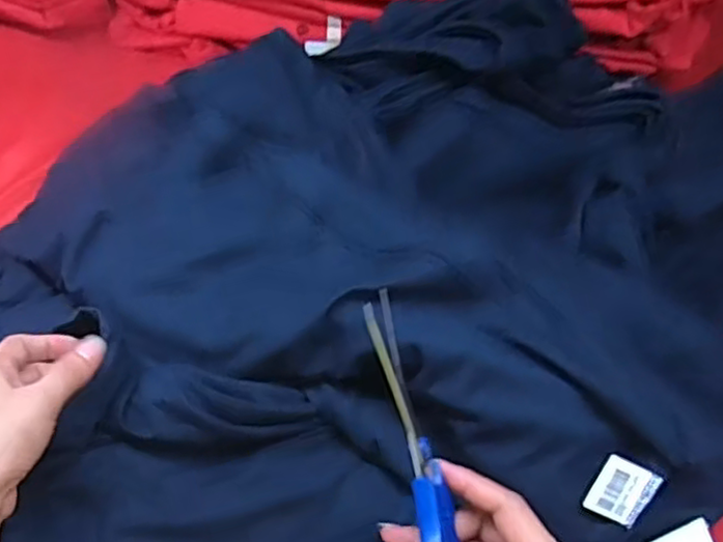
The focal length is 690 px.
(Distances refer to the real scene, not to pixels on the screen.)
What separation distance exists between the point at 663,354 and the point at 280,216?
0.26 metres

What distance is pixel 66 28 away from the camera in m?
0.72

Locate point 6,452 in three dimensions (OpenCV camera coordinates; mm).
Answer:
(-179, 90, 314)

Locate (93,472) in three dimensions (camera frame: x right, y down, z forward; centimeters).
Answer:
(-16.9, 12.6, 40.2)

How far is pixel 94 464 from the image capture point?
0.40 metres

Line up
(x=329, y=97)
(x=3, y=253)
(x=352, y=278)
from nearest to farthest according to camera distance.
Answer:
(x=352, y=278), (x=3, y=253), (x=329, y=97)

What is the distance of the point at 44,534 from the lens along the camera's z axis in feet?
1.25

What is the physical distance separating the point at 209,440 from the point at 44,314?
0.17m

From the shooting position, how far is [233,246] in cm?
48.8

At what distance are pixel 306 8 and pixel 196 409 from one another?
0.42 metres

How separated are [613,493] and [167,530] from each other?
266 millimetres

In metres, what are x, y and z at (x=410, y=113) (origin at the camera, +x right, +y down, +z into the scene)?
(0.031, -0.119, 0.603)

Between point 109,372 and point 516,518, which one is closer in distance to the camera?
point 516,518

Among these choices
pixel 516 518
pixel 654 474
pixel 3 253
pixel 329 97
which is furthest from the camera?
pixel 329 97

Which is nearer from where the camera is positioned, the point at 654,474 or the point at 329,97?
the point at 654,474

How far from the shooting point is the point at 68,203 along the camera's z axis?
49.7cm

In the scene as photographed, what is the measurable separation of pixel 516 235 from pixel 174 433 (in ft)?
0.88

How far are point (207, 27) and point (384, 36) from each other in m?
0.19

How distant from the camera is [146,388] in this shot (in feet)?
1.41

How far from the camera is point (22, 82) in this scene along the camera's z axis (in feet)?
2.25

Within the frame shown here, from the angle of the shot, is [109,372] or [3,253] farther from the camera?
[3,253]

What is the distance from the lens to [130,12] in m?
0.71

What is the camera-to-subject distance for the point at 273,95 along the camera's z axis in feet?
1.84
